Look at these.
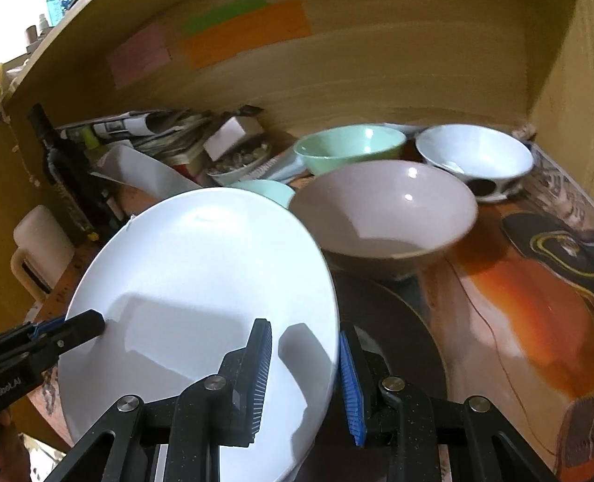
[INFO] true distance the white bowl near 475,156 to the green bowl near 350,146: 7.0 inches
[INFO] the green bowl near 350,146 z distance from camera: 15.6 inches
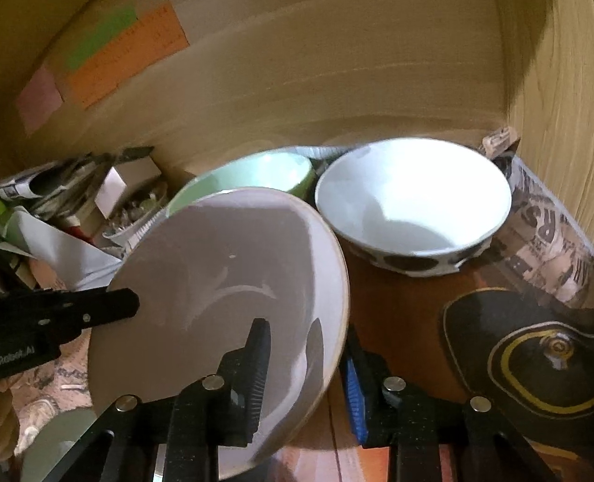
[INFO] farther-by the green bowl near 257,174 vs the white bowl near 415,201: 3.3 inches
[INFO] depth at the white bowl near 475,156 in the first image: 12.0 inches
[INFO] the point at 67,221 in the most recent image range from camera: 11.6 inches
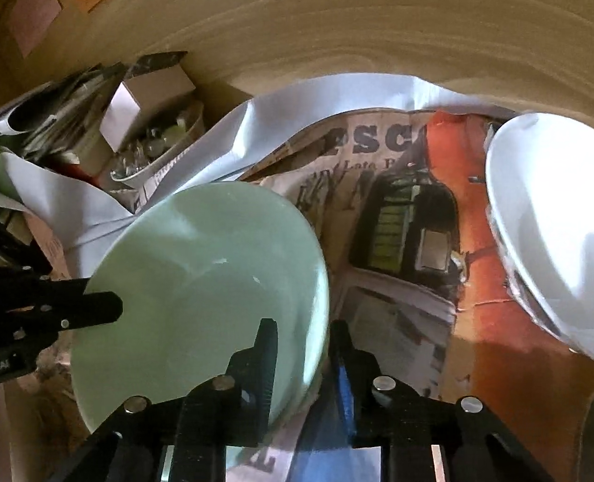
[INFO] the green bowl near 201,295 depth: 6.3 inches
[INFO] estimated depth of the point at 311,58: 7.5 inches
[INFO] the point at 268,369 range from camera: 3.3 inches
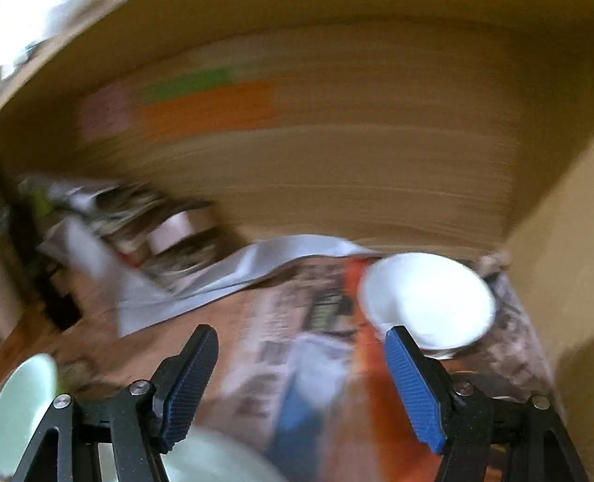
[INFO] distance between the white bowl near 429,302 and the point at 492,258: 4.8 inches
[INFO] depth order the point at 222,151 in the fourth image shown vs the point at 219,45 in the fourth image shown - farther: the point at 222,151 in the fourth image shown
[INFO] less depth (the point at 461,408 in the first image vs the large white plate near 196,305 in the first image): the point at 461,408 in the first image
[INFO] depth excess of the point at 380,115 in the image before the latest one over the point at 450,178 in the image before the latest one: 1.7 inches
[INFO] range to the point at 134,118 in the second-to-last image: 7.6 inches
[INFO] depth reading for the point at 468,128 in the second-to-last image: 7.3 inches
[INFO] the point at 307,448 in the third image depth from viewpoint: 4.1 inches
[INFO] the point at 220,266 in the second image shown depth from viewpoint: 7.1 inches
